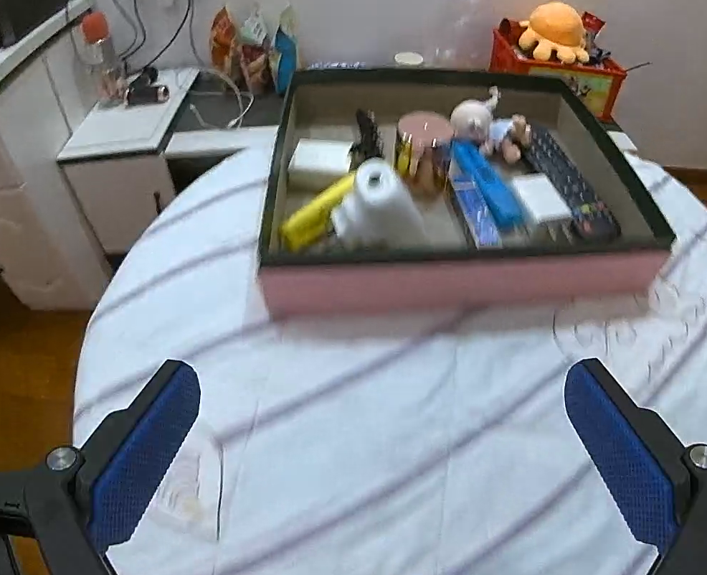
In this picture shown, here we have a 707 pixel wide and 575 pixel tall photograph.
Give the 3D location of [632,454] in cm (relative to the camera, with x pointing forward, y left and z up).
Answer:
(7.1, -5.5, -3.5)

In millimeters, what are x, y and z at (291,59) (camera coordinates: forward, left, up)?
(967, 158, 550)

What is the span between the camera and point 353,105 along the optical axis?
40.5 centimetres

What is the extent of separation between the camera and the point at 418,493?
21.5cm

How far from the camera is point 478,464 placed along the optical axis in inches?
8.82

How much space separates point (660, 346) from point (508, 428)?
0.135 metres

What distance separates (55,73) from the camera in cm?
81.3

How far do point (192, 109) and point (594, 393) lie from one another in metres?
1.143

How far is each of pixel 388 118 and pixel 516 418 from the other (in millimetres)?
306

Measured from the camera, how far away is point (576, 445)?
225 mm

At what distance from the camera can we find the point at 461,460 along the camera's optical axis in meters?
0.226

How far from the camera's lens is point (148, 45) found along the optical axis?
1.019 metres

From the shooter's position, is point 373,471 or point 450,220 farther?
point 450,220

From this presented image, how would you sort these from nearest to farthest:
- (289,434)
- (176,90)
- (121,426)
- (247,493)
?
(121,426) → (247,493) → (289,434) → (176,90)

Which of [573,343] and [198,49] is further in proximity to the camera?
[198,49]

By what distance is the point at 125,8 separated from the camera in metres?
0.918

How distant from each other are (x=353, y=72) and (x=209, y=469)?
35.3 cm

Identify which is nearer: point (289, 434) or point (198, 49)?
point (289, 434)

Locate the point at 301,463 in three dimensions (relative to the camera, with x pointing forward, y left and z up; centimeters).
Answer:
(22.6, 2.9, -9.6)

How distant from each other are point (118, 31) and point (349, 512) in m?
1.302

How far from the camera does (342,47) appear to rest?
3.534 feet

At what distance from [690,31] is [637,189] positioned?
1329 millimetres

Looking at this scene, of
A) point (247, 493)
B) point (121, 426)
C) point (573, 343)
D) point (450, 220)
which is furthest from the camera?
point (450, 220)
